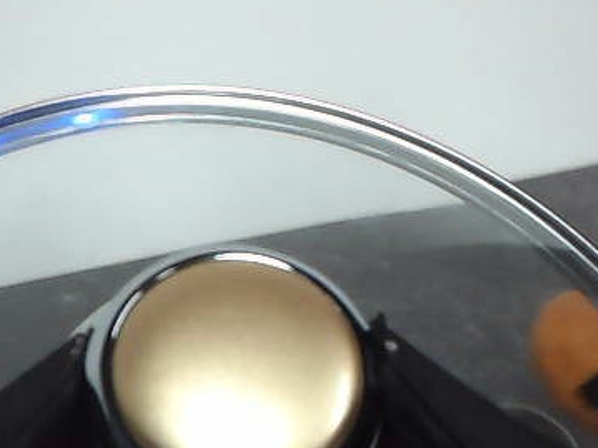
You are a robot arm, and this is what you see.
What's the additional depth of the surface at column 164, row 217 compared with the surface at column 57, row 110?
70.7 centimeters
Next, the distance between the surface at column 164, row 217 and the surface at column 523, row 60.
51.9 centimeters
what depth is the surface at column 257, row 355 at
11.0 centimeters
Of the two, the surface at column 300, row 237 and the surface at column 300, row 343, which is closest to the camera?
the surface at column 300, row 343
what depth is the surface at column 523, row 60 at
102.8 centimeters
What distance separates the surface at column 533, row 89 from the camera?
105.7 centimeters
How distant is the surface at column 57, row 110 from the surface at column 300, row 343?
12.4 centimeters
